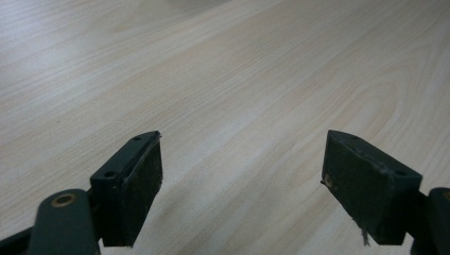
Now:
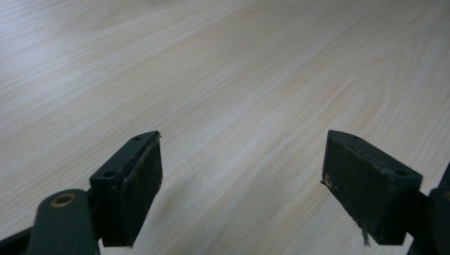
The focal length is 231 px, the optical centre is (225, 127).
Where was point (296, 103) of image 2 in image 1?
[310, 108]
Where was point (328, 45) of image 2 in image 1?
[341, 52]
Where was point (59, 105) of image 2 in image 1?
[82, 102]
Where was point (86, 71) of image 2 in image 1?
[107, 70]
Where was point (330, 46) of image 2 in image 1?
[343, 53]
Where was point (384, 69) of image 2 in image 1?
[397, 78]
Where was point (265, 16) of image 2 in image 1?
[280, 22]
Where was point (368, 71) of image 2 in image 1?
[381, 79]
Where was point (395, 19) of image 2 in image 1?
[408, 29]
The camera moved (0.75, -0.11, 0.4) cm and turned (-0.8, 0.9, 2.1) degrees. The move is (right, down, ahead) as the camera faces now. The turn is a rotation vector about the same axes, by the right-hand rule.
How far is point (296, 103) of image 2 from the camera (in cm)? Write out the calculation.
In image 1: (310, 108)
Lens distortion: small
Without the rotation = (310, 108) rotated by (0.8, -0.9, -2.1) degrees = (305, 102)
Disparity in x = 305 - 296 = 9 px, too small to triangulate
Depth ≈ 15.7 cm
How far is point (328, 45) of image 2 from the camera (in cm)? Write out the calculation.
In image 1: (341, 52)
Lens distortion: small
Without the rotation = (341, 52) rotated by (0.8, -0.9, -2.1) degrees = (334, 45)
Disparity in x = 334 - 328 = 6 px, too small to triangulate
Depth ≈ 19.3 cm
